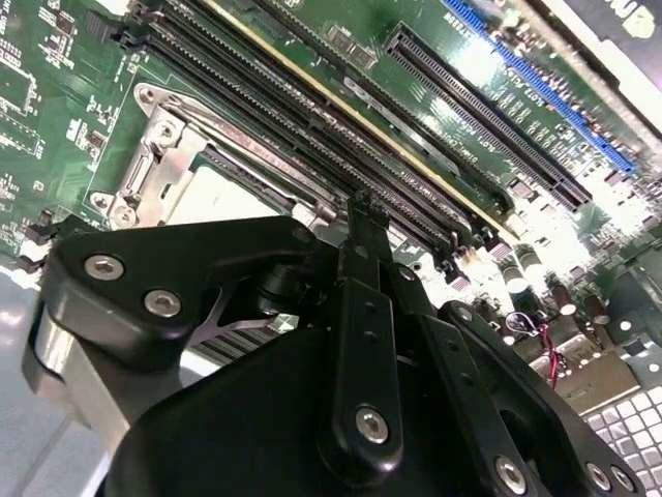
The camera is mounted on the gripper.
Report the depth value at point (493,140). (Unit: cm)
13.4
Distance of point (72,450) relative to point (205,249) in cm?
13.9
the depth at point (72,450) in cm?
16.7
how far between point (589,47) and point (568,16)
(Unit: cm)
0.6
